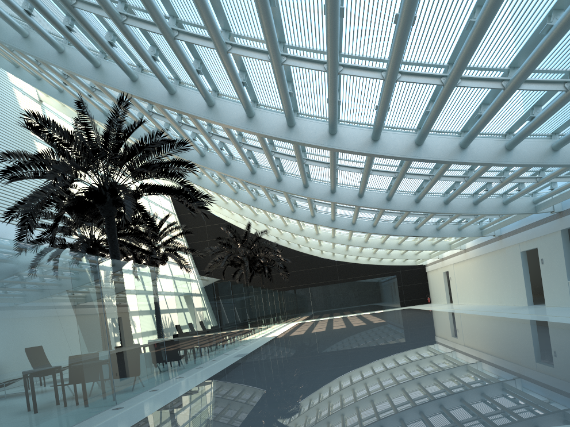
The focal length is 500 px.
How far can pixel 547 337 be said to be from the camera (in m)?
10.0

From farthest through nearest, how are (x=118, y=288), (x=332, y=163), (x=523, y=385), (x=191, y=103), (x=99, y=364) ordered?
(x=332, y=163)
(x=191, y=103)
(x=118, y=288)
(x=99, y=364)
(x=523, y=385)

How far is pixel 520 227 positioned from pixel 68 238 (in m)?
19.2

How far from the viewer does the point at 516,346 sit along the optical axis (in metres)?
9.31

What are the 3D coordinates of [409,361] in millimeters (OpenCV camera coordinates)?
(2368, 2781, 9157)

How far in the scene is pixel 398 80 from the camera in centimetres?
871

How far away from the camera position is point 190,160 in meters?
18.4

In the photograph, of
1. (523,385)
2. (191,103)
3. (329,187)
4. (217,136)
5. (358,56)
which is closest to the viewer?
(523,385)

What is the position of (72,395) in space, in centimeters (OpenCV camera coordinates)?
(-314, 265, 706)

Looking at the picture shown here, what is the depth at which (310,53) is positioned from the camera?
9.07 metres

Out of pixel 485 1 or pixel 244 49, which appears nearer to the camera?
pixel 485 1

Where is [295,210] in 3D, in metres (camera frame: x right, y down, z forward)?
(0.48, -0.10, 23.79)

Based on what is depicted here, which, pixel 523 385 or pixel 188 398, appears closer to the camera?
pixel 523 385

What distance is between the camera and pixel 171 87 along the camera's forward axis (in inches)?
470

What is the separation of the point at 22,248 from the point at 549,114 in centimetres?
878

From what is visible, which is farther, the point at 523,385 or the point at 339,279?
the point at 339,279

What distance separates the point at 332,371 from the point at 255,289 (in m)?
17.2

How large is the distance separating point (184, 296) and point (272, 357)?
2.96m

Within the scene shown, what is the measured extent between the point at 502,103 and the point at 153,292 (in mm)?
7901

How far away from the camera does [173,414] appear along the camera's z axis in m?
7.03

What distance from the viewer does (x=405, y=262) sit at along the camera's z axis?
4083 centimetres

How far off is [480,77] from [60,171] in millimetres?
8151

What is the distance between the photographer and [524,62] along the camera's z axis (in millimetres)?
7736
